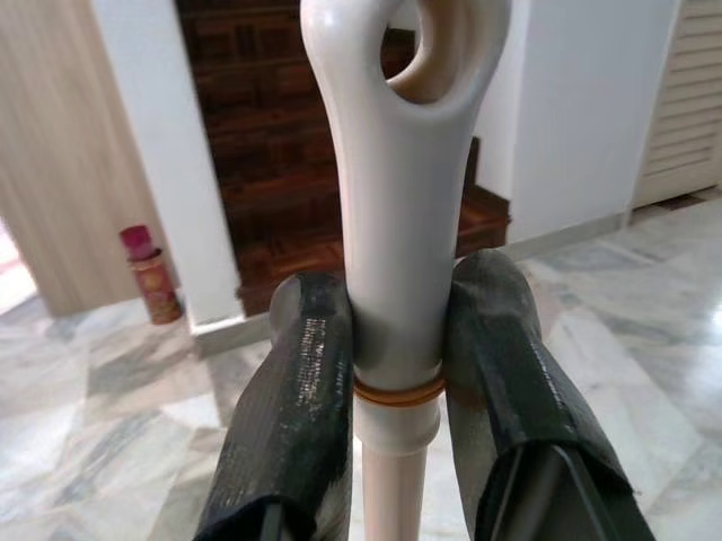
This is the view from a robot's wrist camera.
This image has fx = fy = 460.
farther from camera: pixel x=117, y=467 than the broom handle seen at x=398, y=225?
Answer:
Yes.
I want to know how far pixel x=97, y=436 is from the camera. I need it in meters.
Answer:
1.080 m.
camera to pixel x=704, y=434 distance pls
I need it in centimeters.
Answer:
95.7 cm.
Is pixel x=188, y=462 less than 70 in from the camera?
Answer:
Yes.
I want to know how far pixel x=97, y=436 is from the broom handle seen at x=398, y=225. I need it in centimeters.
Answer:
125.4 cm.
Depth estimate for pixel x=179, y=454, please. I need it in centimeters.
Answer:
101.6 cm.
